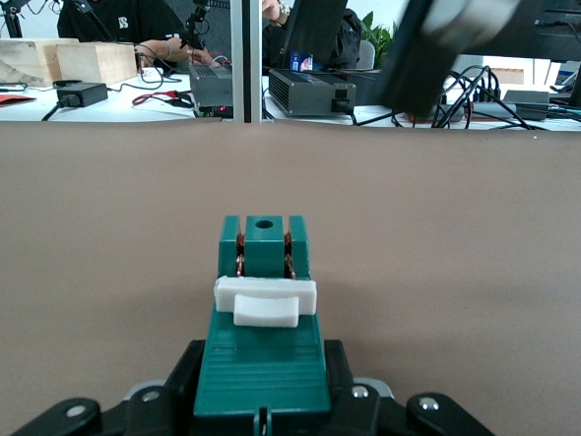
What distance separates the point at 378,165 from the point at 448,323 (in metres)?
0.25

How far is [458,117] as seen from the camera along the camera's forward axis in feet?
2.17

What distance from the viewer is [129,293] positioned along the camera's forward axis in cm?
20.8

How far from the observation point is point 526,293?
0.22 m

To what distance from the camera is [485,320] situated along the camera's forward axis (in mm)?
198

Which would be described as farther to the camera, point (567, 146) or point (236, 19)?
point (567, 146)

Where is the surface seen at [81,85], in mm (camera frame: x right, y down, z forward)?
(-407, -259, 736)

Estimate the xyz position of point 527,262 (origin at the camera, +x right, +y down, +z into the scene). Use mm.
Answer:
(157, 29, 250)

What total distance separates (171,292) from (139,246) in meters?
0.06

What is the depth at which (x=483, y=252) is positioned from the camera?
25.9 centimetres

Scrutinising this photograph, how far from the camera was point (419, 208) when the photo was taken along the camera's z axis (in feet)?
1.06

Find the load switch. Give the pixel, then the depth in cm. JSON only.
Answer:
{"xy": [262, 359], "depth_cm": 13.1}

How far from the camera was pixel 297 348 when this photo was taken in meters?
0.14

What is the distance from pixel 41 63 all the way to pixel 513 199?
99.0 cm

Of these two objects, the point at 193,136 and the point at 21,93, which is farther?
the point at 21,93

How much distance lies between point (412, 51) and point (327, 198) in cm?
14.8

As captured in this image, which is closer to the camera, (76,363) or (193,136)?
(76,363)

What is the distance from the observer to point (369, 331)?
0.19 metres
